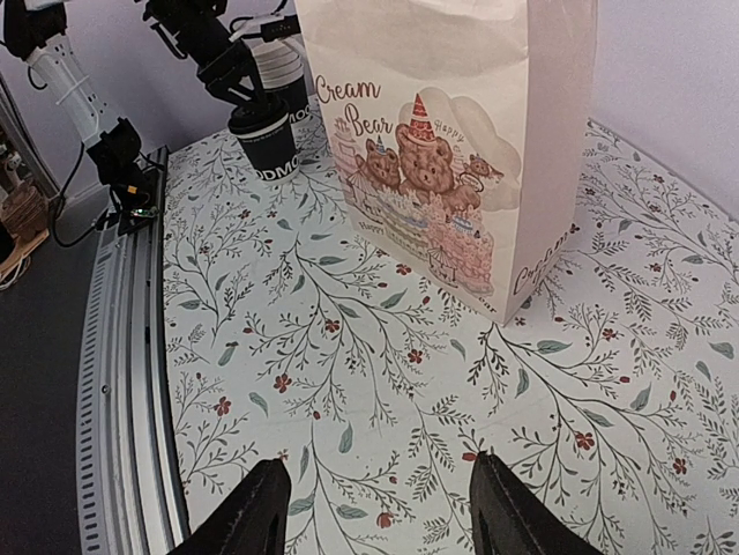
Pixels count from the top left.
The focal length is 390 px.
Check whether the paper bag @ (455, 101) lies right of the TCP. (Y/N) Y
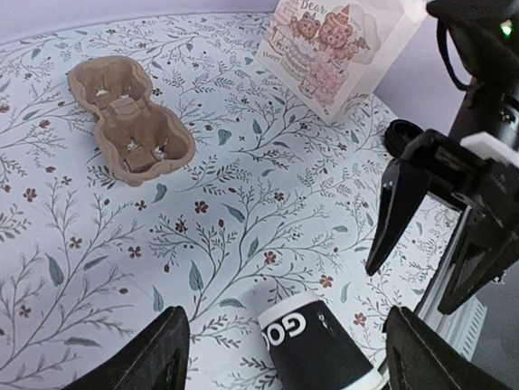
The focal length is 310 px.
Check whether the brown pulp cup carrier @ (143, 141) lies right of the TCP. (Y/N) N
